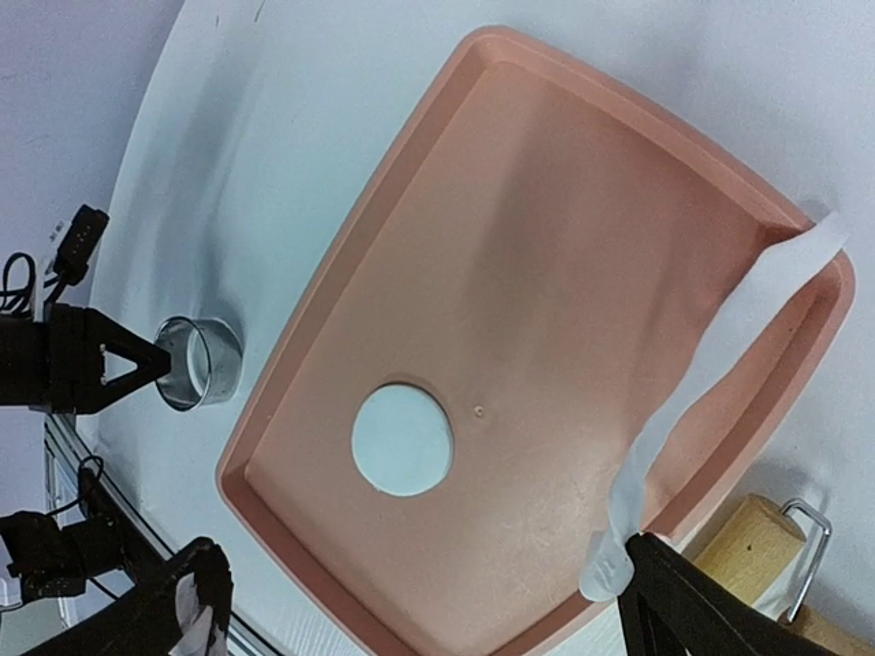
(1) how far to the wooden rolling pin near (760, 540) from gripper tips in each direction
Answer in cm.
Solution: right: 14.7 centimetres, down: 6.8 centimetres, forward: 4.0 centimetres
